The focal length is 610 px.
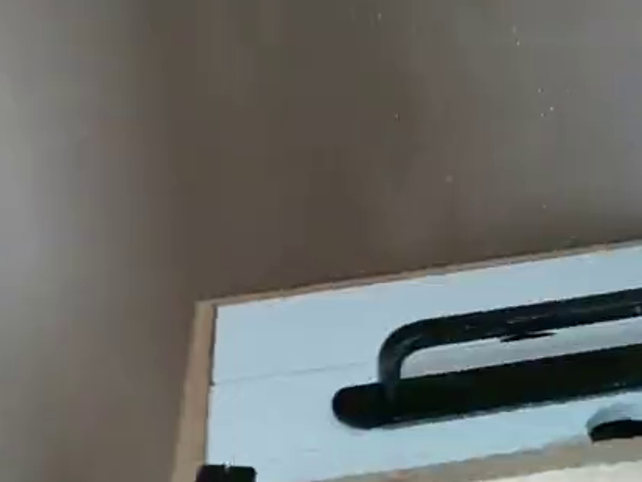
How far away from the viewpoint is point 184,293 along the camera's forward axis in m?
0.383

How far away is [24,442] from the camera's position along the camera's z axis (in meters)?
0.396

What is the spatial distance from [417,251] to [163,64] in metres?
0.192

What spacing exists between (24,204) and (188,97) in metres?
0.120

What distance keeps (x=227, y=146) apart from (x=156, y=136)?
0.139 ft

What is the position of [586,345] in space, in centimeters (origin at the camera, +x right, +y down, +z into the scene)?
(11.3, 4.5, 26.5)

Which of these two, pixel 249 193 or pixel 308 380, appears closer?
pixel 308 380

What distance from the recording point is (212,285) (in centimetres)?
38.5

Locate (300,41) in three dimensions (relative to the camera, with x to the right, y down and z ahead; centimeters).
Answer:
(-1.2, -11.2, 35.4)

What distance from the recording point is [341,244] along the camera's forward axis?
0.390m

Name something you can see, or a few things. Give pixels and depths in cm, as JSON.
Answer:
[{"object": "black handle", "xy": [549, 366], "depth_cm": 25.4}]

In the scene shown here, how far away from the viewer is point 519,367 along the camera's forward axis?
254 millimetres

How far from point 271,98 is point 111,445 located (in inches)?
10.28

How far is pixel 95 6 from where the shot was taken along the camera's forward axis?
0.333 metres

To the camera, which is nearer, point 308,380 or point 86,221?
point 308,380

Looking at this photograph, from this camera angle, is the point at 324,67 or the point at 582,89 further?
the point at 582,89

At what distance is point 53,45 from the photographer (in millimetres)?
335

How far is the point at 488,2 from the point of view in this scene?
1.189 feet
